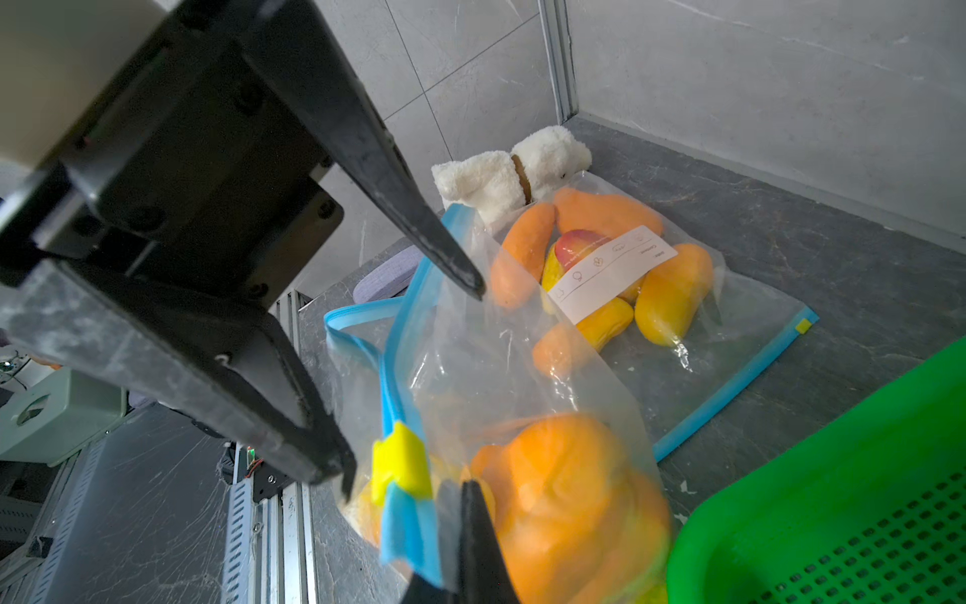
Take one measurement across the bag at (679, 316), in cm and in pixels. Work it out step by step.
Physical size ≈ 30.6 cm
Edges: (568, 181), (740, 391)
Size in pixels = sqrt((740 - 568)^2 + (391 - 181)^2) = 271 px
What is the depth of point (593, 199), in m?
0.443
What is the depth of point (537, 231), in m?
0.459
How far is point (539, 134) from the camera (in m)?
0.532
